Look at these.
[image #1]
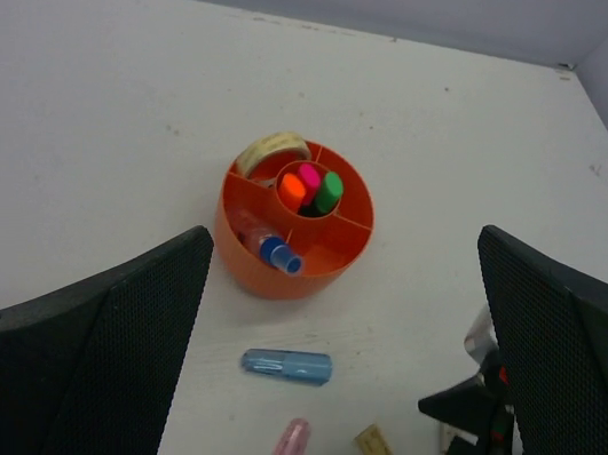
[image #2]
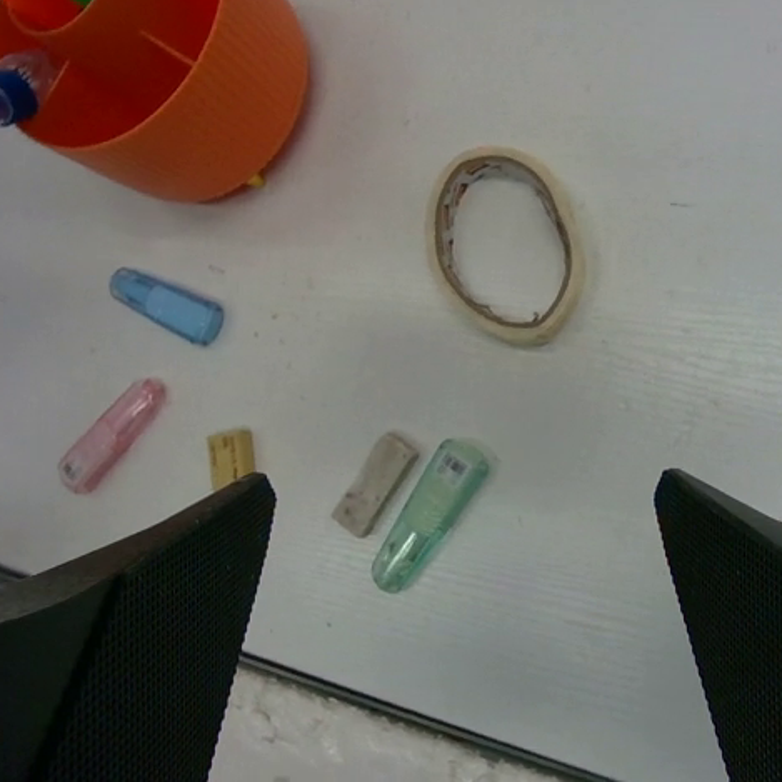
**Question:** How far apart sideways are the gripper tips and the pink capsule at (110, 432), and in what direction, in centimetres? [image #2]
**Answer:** 21.5 centimeters to the left

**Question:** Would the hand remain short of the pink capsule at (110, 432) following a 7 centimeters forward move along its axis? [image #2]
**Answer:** yep

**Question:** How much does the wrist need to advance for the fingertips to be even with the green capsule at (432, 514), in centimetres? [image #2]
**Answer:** 8.2 centimeters

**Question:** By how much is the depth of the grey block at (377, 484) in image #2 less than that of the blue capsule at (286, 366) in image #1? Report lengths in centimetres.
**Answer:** 7.4 centimeters

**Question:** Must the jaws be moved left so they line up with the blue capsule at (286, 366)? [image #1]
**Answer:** yep

